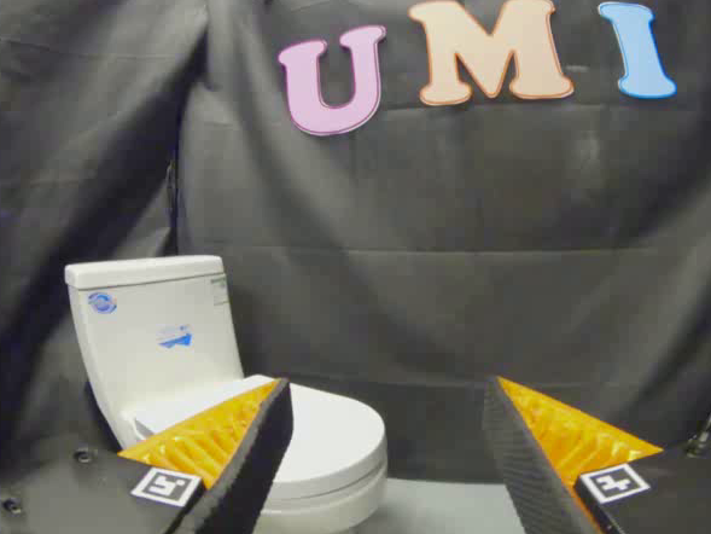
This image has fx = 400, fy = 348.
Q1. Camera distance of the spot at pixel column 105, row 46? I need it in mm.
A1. ~733 mm

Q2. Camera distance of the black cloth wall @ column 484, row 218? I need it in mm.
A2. ~793 mm

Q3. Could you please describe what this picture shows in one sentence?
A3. A gripper with two black and orange fingers is in front of a white toilet, with a dark cloth backdrop behind it that has colourful letters on it.

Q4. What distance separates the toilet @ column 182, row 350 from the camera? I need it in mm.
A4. ~776 mm

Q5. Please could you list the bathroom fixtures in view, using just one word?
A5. Toilet

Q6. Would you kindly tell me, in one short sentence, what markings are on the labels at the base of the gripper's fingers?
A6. They have black-and-white square patterns.

